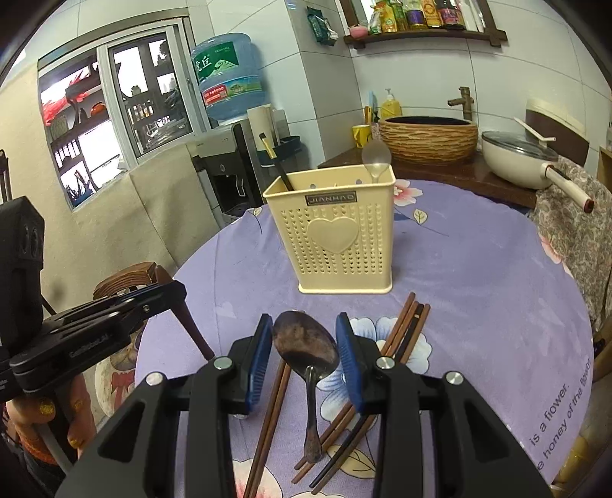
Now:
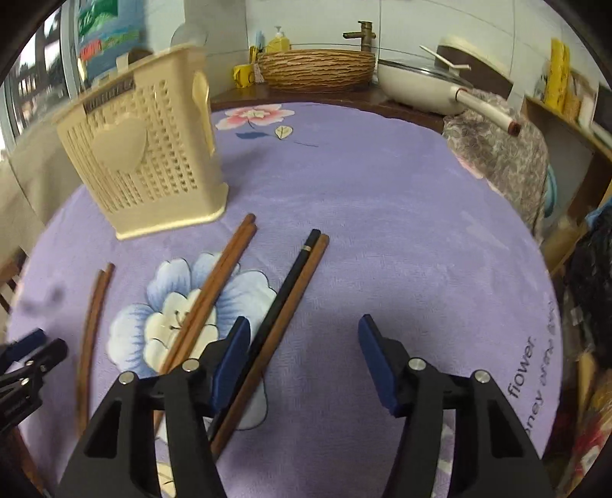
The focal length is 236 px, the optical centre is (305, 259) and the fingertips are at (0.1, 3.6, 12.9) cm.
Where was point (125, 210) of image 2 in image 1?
[317, 273]
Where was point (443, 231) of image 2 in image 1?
[524, 313]
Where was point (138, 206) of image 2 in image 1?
[330, 274]
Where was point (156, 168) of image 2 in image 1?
[356, 254]
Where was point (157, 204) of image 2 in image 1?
[347, 276]
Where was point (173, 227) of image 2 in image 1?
[355, 292]
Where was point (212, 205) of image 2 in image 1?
[386, 283]
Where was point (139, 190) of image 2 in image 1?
[336, 264]
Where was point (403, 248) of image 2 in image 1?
[499, 325]
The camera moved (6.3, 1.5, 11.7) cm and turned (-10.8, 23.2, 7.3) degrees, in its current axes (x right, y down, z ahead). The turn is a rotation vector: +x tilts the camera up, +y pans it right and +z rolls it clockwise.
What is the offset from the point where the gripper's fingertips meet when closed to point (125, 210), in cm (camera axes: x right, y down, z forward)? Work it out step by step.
In image 1: (317, 273)
Lens distortion: too large to triangulate
Estimated depth: about 16.8 cm
Right of the camera: about -16.8 cm
Down from the camera: about -4.6 cm
Offset = (right, down, depth) - fingertips = (-16.8, -4.6, 16.8) - (0.1, 3.6, 12.9) = (-16.9, -8.2, 3.9) cm
If I closed now, would that point be between the fingertips? no
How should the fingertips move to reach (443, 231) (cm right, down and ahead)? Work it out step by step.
In image 1: (524, 313)
Lens distortion: too large to triangulate
Estimated depth: about 17.0 cm
Right of the camera: about 11.4 cm
Down from the camera: about -2.3 cm
Offset = (right, down, depth) - fingertips = (11.4, -2.3, 17.0) - (0.1, 3.6, 12.9) = (11.3, -5.9, 4.1) cm
If I closed now, would that point be between the fingertips? no
